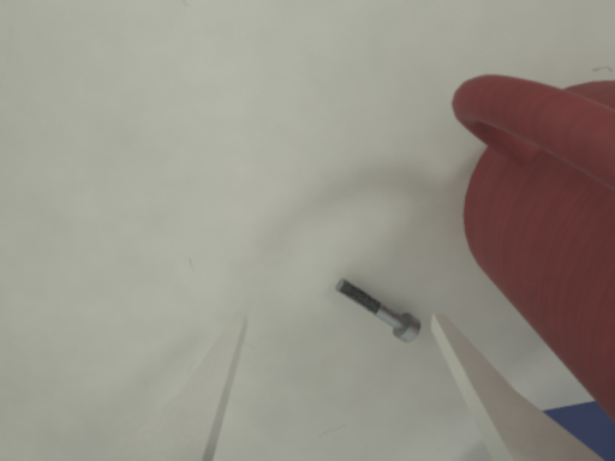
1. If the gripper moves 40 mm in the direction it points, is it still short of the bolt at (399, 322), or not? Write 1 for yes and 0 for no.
0
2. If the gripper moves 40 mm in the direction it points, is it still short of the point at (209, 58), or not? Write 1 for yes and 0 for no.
0
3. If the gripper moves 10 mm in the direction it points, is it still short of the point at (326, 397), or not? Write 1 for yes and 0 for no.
1
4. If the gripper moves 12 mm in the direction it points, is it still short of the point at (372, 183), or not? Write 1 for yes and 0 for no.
1
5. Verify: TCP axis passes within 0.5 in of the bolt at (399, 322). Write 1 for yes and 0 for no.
0
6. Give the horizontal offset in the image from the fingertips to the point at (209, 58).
4 cm to the left
